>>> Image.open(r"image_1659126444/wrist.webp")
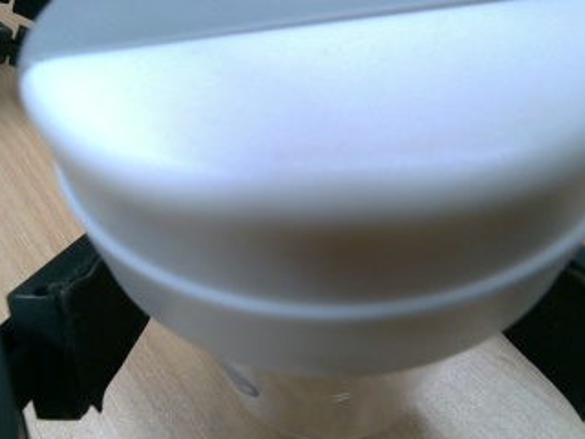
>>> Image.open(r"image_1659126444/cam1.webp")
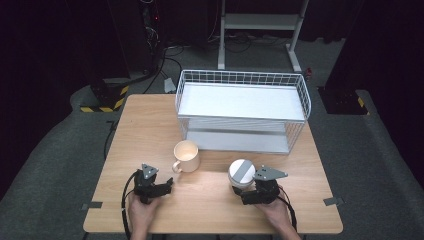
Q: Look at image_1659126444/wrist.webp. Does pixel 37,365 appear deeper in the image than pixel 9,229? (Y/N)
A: N
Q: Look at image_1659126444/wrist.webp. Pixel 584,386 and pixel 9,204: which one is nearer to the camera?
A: pixel 584,386
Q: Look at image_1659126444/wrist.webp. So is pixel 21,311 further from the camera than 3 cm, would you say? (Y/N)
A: Y
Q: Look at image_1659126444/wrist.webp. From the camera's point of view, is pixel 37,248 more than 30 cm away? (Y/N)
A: N
